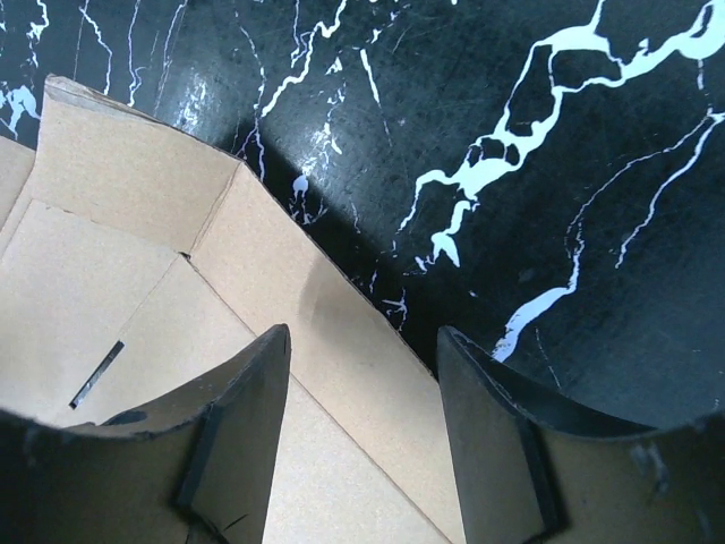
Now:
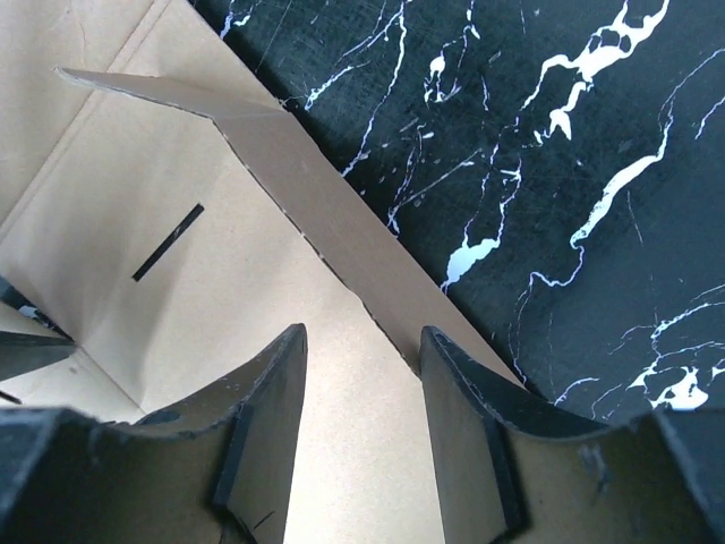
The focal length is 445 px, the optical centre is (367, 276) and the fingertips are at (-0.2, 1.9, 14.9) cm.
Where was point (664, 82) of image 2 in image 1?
[567, 199]
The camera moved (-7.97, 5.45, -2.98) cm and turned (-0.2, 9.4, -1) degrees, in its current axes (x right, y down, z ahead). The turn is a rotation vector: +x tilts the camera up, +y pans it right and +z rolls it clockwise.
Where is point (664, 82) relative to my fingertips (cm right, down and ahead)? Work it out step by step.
Same point in image 1: (567, 199)
Lens distortion: small
With the camera's turn undone = (567, 199) rotated by (0.2, -9.4, 1) degrees = (486, 205)
Shift in x = 486 - 664 = -178 px
Pixels from centre = 486 - 367 = 119 px
Depth = (focal length · move right - pixels from centre · move ahead) / shift = (445 · (-7.97) - 119 · (-2.98)) / (-178) = (-3546.65 - (-354.62)) / (-178) = -3192.03 / (-178) = 17.9 cm
Right of the camera ≈ 12.1 cm
Down from the camera ≈ -8.0 cm
From the fingertips = (right, down, depth) - fingertips = (12.1, -8.0, 17.9) - (-0.2, 1.9, 14.9) = (12.3, -9.9, 3.0) cm
Between the fingers? no
